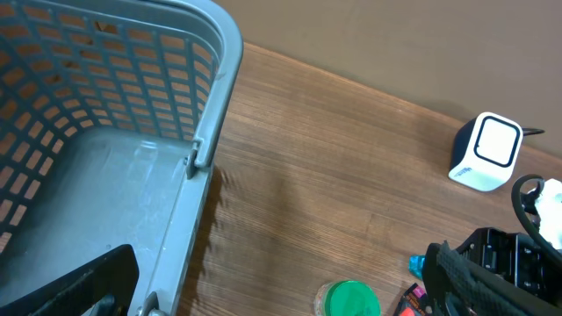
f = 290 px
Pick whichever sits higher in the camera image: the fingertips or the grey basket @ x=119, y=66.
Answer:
the grey basket @ x=119, y=66
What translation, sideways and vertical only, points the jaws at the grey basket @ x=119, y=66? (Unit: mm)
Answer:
left: 191 millimetres and up: 24 millimetres
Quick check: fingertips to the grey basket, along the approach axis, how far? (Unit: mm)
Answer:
278 millimetres
